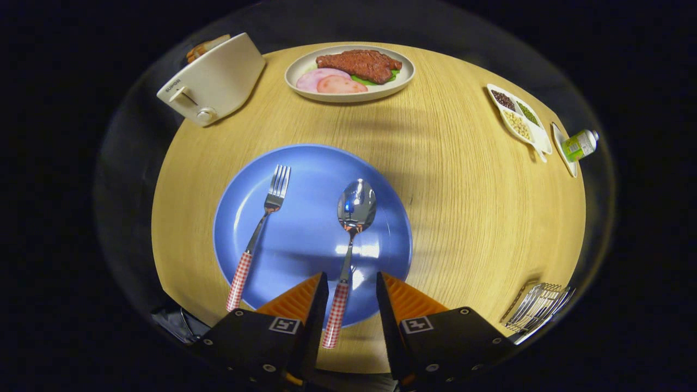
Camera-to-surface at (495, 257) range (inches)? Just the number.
6.4
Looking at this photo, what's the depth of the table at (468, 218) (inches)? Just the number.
6.8
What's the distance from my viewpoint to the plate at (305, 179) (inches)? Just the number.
7.2
